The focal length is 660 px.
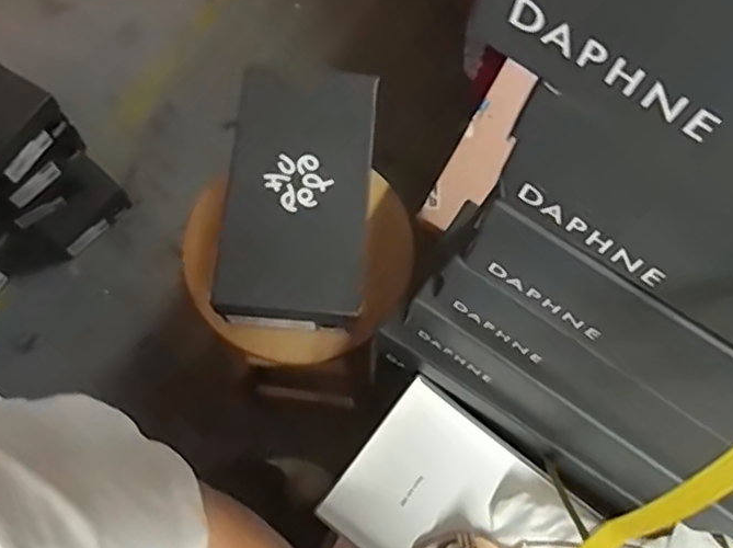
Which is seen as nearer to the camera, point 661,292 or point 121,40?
point 661,292

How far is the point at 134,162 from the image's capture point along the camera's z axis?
1484 mm

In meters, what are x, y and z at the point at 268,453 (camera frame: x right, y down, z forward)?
(-0.184, 0.338, 1.240)

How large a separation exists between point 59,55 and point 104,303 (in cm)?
61.0

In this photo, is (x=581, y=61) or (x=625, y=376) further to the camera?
(x=625, y=376)

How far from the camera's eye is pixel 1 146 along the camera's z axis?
107.6 cm

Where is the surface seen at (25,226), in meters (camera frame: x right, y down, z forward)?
(-0.665, -0.093, 1.285)

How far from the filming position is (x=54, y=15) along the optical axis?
1.596 meters

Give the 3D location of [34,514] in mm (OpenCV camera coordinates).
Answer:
(-112, 81, 222)

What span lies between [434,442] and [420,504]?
0.195 ft

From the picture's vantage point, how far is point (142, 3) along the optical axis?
1.592m

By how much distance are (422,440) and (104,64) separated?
131.0 cm

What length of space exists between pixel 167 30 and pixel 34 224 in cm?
58.4

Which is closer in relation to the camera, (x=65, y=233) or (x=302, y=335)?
(x=302, y=335)

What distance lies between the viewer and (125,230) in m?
1.404

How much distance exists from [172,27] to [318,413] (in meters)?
0.988

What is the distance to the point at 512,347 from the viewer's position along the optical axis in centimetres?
47.2

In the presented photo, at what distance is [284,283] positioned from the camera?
2.366 ft

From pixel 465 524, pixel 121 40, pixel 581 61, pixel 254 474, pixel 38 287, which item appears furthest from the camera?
pixel 121 40

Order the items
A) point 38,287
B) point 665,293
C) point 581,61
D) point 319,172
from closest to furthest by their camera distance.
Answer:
point 581,61 → point 665,293 → point 319,172 → point 38,287

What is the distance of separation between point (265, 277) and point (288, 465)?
2.117 ft

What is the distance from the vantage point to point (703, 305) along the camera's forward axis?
0.284 meters

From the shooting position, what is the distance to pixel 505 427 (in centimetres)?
60.5
